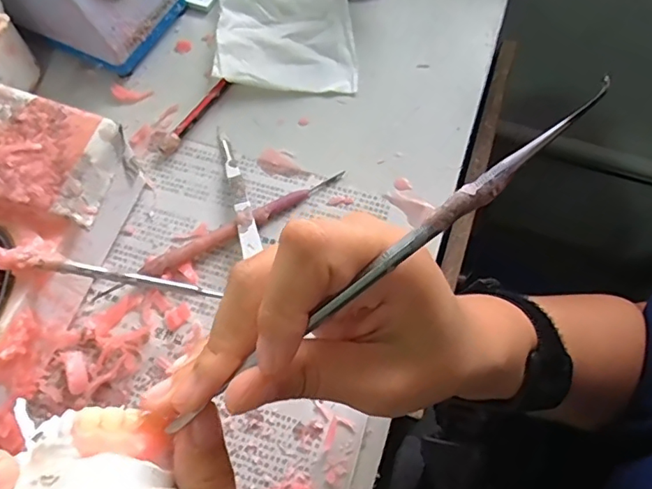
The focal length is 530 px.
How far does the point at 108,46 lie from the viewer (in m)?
0.37

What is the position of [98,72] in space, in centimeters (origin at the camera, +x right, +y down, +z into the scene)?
(-17.0, -12.8, 39.3)

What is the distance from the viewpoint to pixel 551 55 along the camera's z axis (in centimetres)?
84.1

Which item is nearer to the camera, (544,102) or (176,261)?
(176,261)

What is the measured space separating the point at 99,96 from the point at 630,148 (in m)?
0.89

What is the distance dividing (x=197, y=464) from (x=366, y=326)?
0.07m

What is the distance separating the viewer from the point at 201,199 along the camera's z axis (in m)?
0.35

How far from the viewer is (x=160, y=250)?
33.3 cm

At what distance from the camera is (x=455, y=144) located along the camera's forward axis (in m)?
0.37

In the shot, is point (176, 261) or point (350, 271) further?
point (176, 261)

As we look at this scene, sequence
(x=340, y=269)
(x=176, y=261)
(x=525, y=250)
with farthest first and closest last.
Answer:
1. (x=525, y=250)
2. (x=176, y=261)
3. (x=340, y=269)

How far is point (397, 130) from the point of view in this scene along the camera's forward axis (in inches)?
14.85

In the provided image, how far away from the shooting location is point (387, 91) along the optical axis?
1.292 ft

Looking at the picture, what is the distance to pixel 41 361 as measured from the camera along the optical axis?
293mm

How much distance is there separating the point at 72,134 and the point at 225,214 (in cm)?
10.0

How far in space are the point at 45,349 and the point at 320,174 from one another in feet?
0.64

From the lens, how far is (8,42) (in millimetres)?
359

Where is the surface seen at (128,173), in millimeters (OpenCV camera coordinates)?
(-122, -44, 326)

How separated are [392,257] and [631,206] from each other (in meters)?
1.10

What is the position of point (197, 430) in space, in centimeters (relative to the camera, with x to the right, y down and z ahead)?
(-4.2, 6.1, 17.4)

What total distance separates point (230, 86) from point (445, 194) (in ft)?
0.57

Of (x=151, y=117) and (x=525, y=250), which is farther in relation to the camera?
(x=525, y=250)

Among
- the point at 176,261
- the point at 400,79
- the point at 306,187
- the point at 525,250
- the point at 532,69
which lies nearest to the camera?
the point at 176,261
